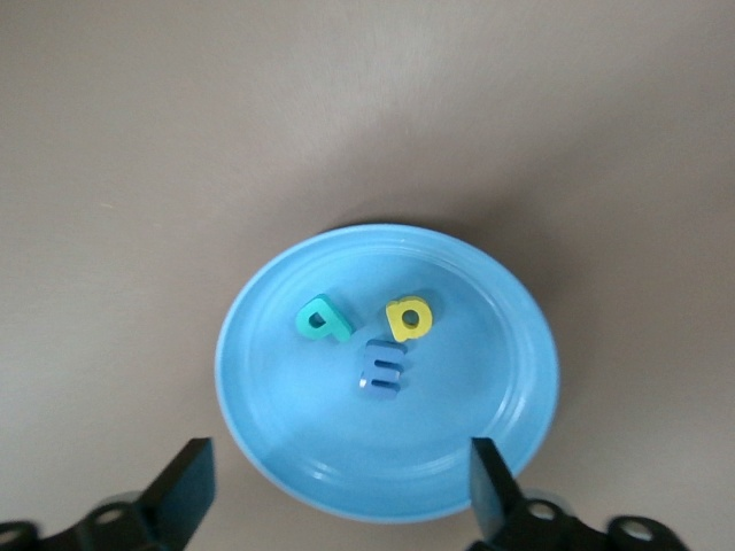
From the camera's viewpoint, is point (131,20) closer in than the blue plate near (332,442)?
Yes

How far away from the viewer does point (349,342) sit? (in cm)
26.9 centimetres

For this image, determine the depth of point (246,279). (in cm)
26.7 centimetres

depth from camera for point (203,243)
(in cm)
26.1 centimetres

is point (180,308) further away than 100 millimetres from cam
Yes

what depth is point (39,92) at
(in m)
0.239 metres

